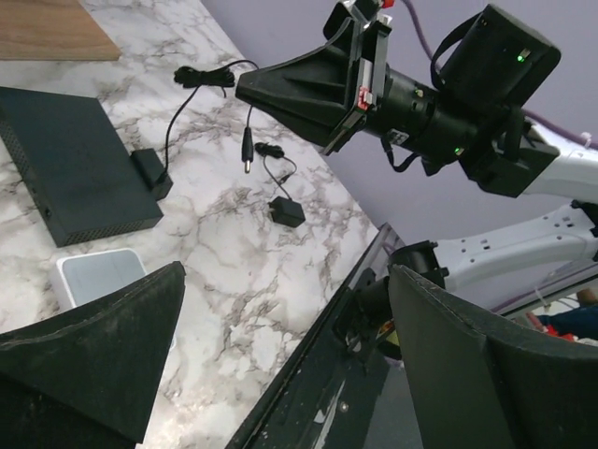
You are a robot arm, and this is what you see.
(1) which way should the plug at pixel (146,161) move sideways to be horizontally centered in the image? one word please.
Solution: Right.
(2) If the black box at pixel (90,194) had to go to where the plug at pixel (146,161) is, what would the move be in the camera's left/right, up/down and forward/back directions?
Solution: Right by 2.7 centimetres, up by 4.1 centimetres, forward by 6.0 centimetres.
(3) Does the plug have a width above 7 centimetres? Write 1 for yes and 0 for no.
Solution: 0
